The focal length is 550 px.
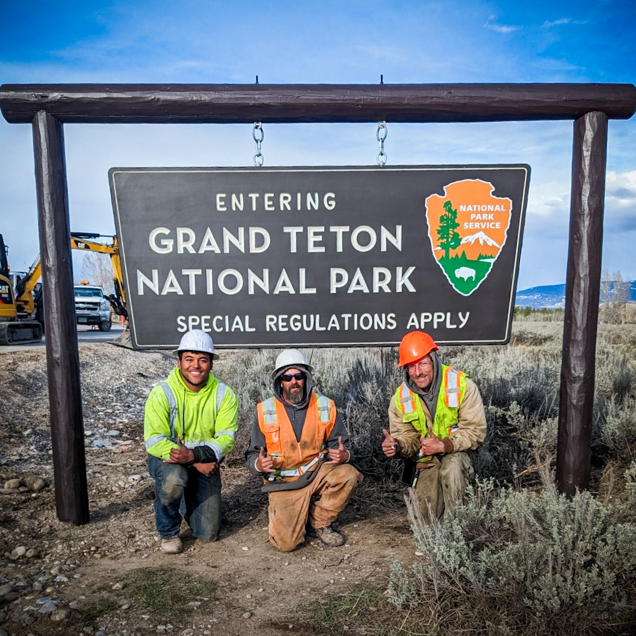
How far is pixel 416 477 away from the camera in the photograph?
4.30m

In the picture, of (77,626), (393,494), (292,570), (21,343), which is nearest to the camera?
(77,626)

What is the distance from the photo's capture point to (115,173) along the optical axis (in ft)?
13.5

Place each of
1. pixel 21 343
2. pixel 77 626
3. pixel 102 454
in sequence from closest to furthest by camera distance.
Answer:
pixel 77 626
pixel 102 454
pixel 21 343

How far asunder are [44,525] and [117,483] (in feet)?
4.01

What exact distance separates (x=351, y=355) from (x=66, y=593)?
21.0 ft

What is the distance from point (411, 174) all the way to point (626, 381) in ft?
15.4

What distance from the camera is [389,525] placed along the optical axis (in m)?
4.38

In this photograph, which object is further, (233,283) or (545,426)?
(545,426)

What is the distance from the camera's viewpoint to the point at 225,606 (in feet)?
10.4

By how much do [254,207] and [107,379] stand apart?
7.92 meters

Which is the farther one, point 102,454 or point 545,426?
point 102,454

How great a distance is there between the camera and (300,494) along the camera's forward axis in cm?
409

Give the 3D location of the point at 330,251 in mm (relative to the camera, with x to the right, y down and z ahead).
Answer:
(95, -511, 4234)

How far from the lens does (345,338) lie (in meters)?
4.27

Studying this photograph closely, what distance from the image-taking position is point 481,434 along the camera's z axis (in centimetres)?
410

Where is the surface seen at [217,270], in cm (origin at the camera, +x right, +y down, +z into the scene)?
(-77, -36, 421)

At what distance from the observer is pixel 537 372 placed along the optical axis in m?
7.43

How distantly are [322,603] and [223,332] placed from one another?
2.00 metres

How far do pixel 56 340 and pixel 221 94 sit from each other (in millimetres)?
2145

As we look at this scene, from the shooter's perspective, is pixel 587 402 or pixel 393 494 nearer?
pixel 587 402

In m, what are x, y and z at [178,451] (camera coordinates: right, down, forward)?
(-0.97, 0.93, 3.85)

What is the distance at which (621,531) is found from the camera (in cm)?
303
